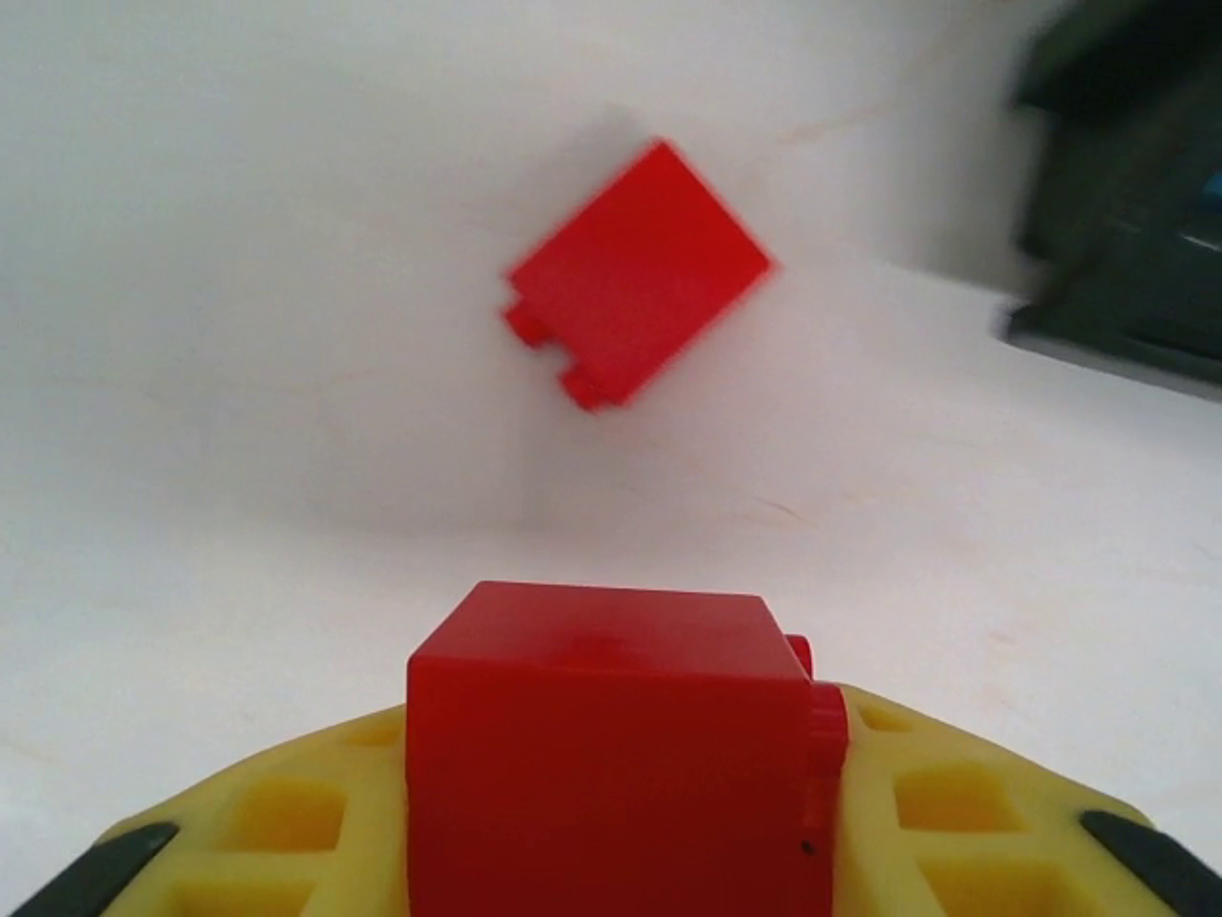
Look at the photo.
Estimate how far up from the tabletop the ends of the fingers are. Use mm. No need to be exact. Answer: 54
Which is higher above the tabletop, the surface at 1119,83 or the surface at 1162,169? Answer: surface at 1162,169
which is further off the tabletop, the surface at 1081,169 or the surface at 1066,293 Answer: surface at 1066,293
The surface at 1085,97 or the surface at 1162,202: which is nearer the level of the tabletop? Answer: surface at 1085,97
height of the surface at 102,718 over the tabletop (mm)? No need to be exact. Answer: 0
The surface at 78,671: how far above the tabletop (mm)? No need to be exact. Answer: 0
